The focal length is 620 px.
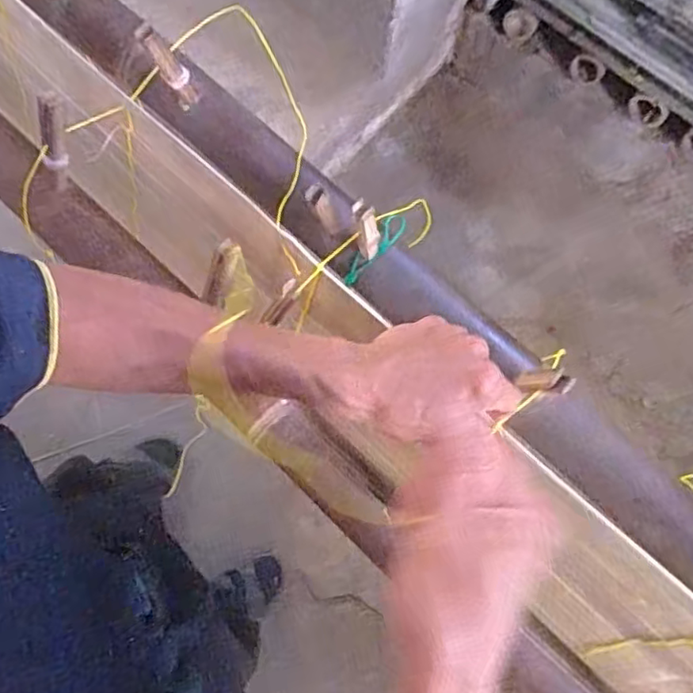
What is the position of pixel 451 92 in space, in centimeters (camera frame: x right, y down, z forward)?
(24.1, -59.6, 147.3)

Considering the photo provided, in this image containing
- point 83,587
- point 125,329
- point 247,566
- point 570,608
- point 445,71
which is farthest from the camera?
point 445,71

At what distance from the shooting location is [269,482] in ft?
4.024

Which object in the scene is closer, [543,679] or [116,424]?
[543,679]

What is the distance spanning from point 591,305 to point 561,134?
39.7 centimetres

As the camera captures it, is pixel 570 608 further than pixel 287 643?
No

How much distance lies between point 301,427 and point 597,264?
114.9cm

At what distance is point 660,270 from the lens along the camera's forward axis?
1470mm

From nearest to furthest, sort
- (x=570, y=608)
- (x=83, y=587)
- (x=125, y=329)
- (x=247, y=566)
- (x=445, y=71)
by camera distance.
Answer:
(x=125, y=329) → (x=83, y=587) → (x=570, y=608) → (x=247, y=566) → (x=445, y=71)

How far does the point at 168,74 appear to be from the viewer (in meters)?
0.443

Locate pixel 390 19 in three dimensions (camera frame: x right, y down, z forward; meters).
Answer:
(0.075, -0.593, 1.135)

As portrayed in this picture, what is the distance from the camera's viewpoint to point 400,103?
4.714 ft

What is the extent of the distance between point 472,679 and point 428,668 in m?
0.016

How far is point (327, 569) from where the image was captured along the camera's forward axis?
1.197 m

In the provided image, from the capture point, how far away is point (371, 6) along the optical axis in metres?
1.133

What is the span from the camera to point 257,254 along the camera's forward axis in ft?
1.473

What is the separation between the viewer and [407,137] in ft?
4.898

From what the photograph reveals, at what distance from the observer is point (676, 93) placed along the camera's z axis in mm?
1217

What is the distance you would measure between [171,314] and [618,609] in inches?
14.43

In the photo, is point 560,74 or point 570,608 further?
point 560,74

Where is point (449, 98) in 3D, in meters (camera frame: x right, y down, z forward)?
(0.237, -0.581, 1.473)

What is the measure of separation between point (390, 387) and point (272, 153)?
0.238 metres

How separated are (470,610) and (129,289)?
235 mm
